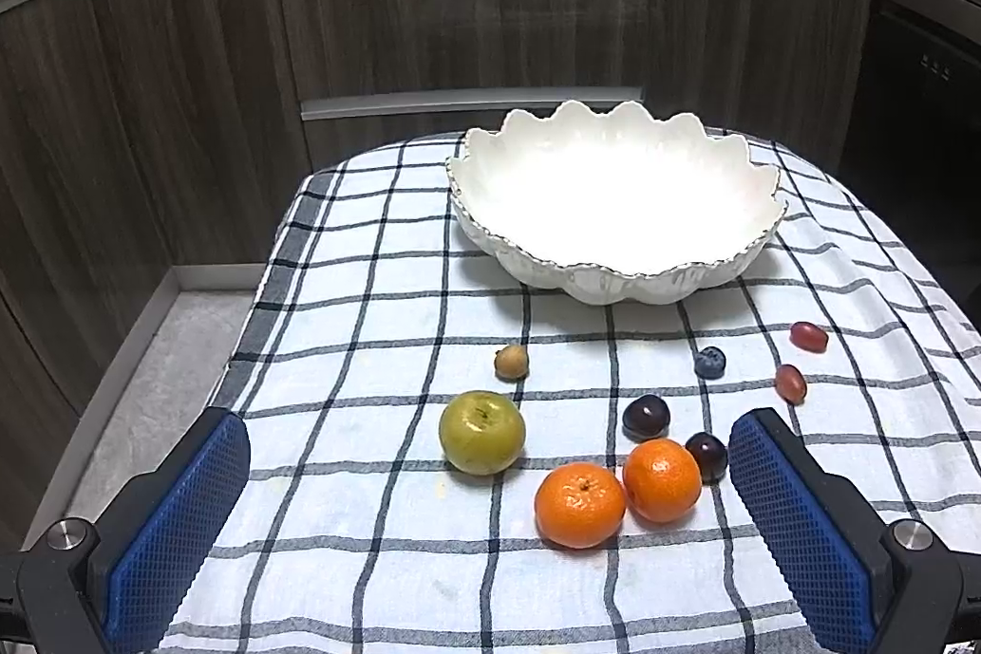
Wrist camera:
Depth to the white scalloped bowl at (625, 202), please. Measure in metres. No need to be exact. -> 0.55 metres
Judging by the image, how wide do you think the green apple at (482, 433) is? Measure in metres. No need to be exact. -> 0.05 metres
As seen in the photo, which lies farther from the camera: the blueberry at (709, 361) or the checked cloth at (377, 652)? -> The blueberry
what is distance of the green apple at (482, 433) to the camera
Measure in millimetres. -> 296 millimetres
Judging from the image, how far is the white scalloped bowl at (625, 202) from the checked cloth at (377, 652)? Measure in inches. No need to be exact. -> 17 inches
